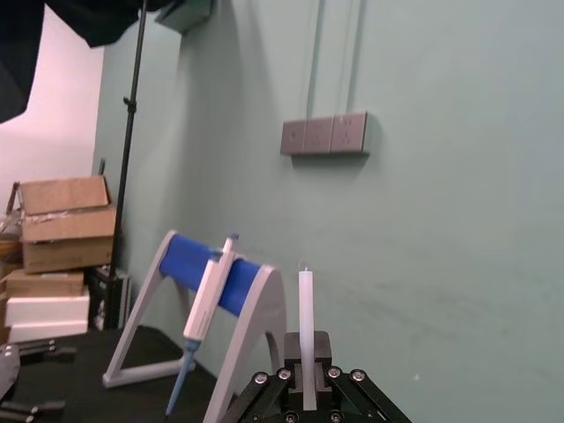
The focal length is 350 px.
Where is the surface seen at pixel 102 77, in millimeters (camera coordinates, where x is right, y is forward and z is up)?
(-1291, 2428, 983)

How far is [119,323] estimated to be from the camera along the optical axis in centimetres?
167.2

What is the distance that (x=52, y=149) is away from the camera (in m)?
2.329

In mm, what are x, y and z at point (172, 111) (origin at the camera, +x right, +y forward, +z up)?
(-505, 1544, 472)

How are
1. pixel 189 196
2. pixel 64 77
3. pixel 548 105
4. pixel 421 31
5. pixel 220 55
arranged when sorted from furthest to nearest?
pixel 64 77 → pixel 189 196 → pixel 220 55 → pixel 421 31 → pixel 548 105

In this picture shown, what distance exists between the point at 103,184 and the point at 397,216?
1590mm

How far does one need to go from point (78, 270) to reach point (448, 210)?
1.814 meters

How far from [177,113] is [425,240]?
1.221 m

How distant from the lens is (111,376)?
0.586m

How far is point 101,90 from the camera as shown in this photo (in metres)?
2.430

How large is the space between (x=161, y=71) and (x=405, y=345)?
5.255 ft

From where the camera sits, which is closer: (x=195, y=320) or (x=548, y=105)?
(x=195, y=320)

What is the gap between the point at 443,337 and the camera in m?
0.630

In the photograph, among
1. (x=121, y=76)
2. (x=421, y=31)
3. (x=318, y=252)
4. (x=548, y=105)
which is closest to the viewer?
(x=548, y=105)

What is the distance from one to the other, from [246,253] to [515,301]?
72.2 cm

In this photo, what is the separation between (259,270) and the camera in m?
0.432

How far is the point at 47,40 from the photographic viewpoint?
7.320 feet

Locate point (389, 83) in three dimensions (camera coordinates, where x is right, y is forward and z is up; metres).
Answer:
(0.224, 0.742, 0.288)

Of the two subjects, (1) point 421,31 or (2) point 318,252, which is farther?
(2) point 318,252

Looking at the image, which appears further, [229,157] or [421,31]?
[229,157]

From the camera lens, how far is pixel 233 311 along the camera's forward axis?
0.448 meters

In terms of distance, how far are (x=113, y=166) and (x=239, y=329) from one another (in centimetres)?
206.4

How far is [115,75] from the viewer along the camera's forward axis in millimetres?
2225
